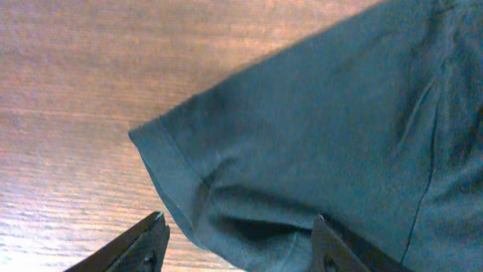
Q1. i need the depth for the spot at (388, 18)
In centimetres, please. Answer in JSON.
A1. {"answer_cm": 17.2}

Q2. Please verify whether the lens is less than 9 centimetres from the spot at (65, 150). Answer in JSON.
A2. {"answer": false}

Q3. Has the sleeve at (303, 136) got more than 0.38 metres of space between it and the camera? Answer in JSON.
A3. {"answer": false}

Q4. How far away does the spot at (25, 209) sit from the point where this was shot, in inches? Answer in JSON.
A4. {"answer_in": 6.3}

